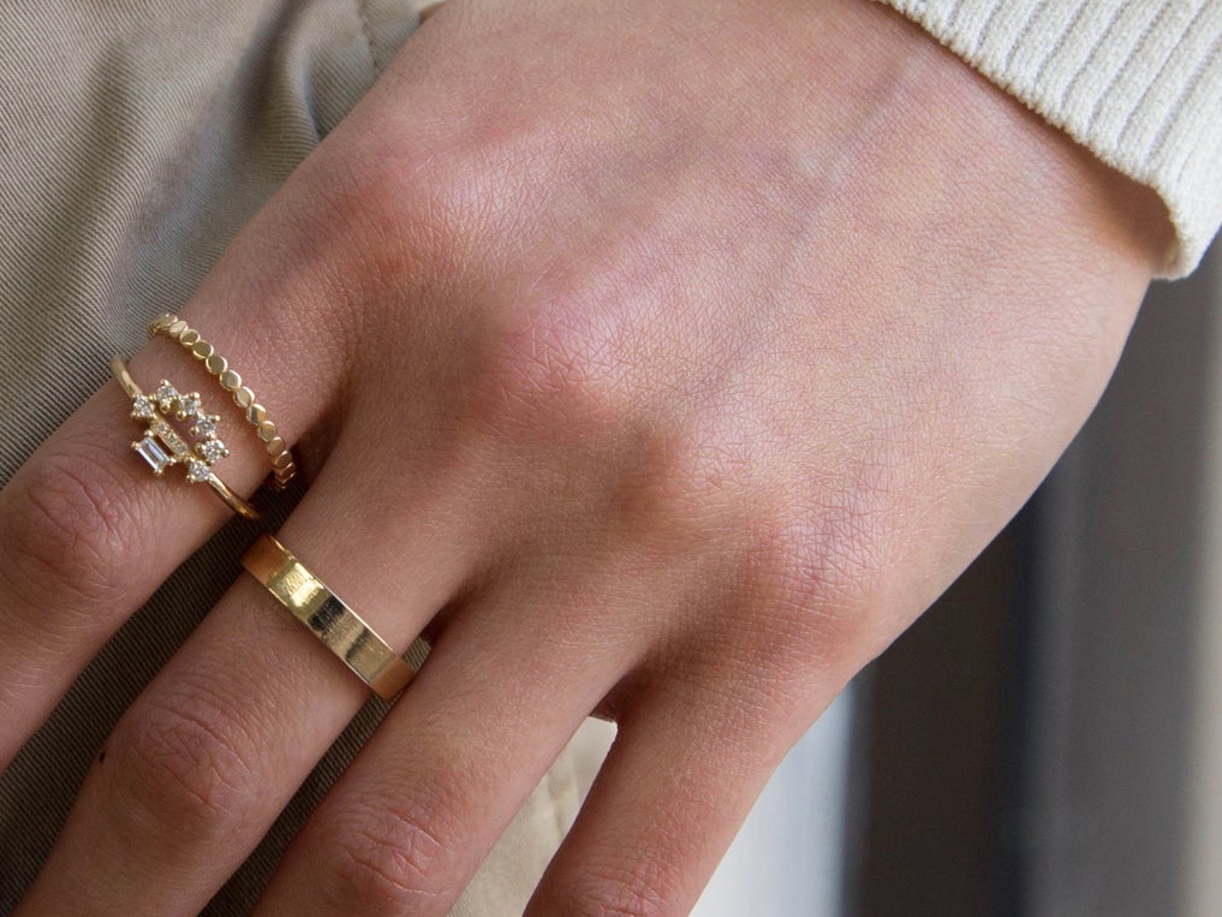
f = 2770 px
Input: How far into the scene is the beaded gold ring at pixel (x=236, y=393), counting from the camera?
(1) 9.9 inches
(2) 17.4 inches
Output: (1) 9.9 inches
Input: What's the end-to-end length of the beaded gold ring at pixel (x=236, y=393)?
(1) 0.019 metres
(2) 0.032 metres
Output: (1) 0.019 metres
